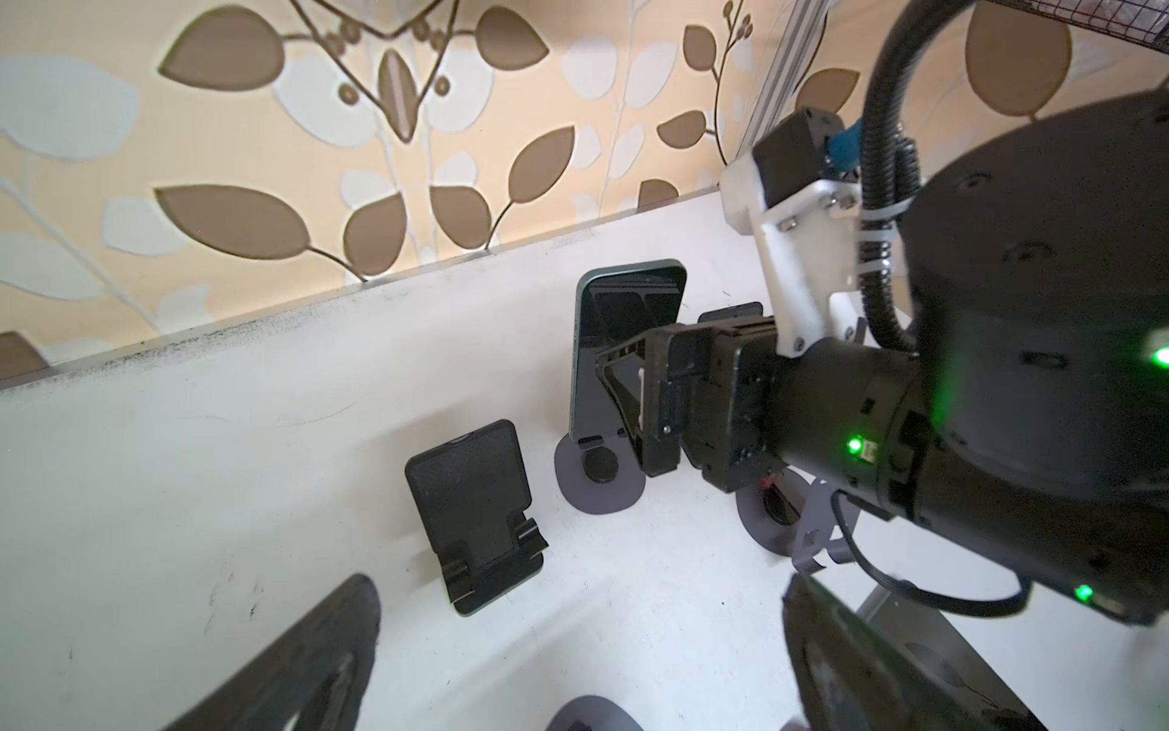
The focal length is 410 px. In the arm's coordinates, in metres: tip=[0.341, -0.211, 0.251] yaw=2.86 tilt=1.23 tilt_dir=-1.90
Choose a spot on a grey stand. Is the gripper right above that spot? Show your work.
Grey stand: pixel (598, 498)
Spot straight below the gripper: (532, 714)
Error right in the image ≈ 0.047 m
Error up in the image ≈ 0.137 m
Image right, in the arm's axes = (cos(yaw), sin(yaw)) = (cos(2.86), sin(2.86)) = (-0.961, 0.278)
Image up, in the arm's axes = (-sin(yaw), cos(yaw)) = (-0.278, -0.961)
Move = error right × image right + error up × image up = 0.047 × (-0.961, 0.278) + 0.137 × (-0.278, -0.961) = (-0.083, -0.119) m
New position = tip + move = (0.341, -0.211) + (-0.083, -0.119) = (0.258, -0.330) m
Distance to move = √((-0.083)² + (-0.119)²) = 0.145 m
Lined up (within 0.02 m)? 0.145 ≥ 0.02, so no
